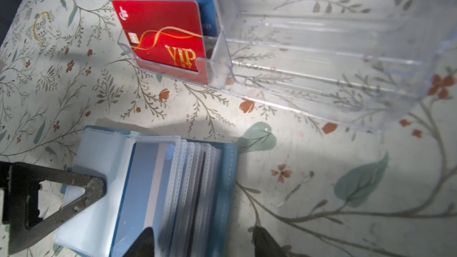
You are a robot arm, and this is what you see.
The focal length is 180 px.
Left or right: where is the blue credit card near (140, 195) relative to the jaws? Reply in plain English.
From the hand's current position, the blue credit card near (140, 195) is to the left.
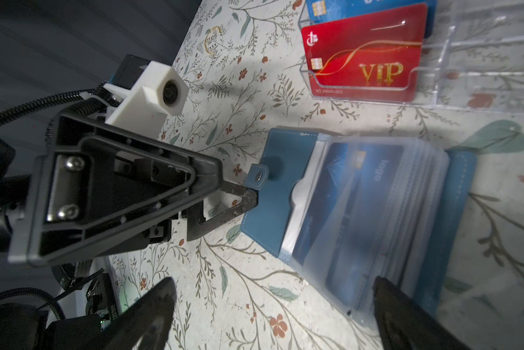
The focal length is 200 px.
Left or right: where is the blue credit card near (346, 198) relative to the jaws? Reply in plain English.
From the hand's current position, the blue credit card near (346, 198) is to the right.
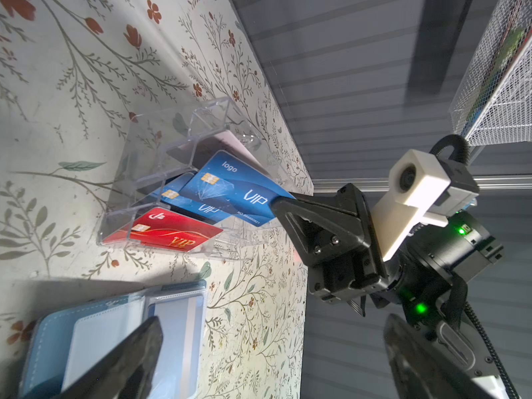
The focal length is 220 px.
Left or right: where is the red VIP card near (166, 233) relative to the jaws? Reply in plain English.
From the hand's current position, the red VIP card near (166, 233) is to the left.
